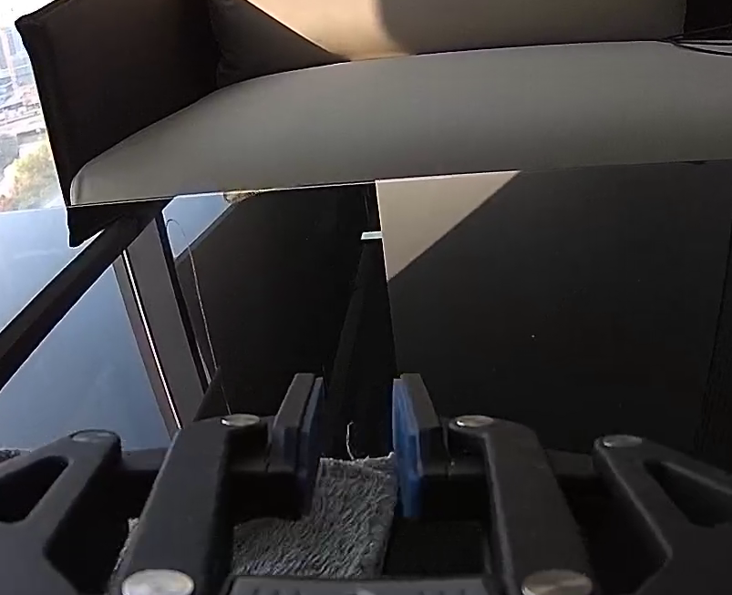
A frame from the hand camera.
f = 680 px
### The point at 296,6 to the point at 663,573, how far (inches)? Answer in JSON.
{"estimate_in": 48.8}

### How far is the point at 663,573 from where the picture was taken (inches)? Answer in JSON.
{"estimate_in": 2.3}

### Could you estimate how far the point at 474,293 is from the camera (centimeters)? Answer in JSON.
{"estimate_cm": 33.6}

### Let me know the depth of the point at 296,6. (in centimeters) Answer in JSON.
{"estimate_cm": 115.4}

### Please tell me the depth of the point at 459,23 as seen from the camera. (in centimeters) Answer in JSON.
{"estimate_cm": 111.1}

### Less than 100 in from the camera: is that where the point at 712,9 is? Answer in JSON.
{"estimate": true}

